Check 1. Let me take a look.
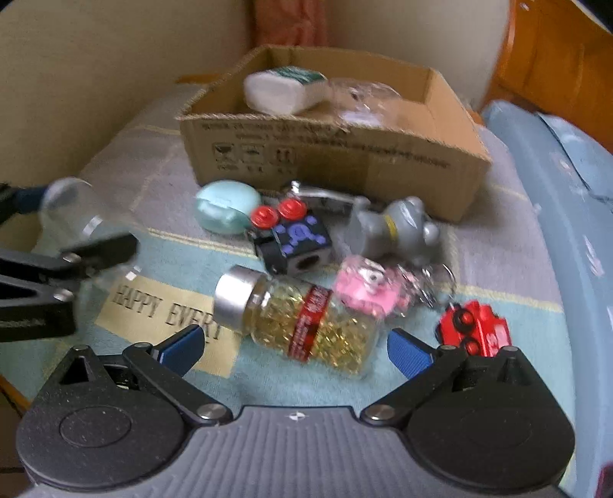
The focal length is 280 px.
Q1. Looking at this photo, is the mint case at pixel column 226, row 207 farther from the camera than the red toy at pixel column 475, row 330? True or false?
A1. True

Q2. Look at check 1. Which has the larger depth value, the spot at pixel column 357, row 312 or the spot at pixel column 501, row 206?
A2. spot at pixel column 501, row 206

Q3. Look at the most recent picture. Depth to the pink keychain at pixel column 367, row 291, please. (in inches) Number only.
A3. 6.8

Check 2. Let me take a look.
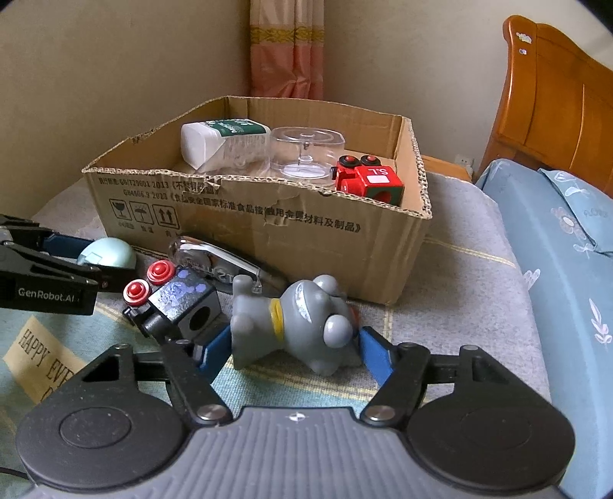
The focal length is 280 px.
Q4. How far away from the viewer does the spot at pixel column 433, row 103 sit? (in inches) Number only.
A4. 35.8

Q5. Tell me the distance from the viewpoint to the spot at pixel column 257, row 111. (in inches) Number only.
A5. 13.5

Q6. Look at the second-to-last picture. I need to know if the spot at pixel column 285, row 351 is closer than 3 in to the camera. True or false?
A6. False

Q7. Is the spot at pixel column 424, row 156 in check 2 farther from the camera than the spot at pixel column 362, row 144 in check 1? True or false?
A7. True

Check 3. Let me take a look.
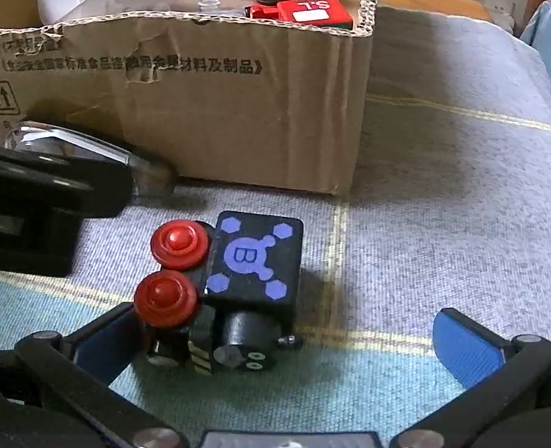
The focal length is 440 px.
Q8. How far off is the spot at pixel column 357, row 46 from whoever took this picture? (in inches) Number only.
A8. 5.4

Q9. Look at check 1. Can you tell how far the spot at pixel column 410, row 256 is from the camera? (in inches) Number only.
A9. 7.5

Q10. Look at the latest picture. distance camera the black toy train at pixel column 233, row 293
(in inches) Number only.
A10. 5.0

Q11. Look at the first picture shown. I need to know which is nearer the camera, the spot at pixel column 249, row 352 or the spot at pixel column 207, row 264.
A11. spot at pixel column 249, row 352

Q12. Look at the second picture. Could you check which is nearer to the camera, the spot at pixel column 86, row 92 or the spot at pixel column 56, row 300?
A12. spot at pixel column 56, row 300

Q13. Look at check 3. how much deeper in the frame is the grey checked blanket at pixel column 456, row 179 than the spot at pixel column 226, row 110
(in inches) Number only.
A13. 1.6

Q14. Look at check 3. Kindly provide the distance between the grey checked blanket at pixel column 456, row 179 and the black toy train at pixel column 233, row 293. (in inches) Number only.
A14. 5.1

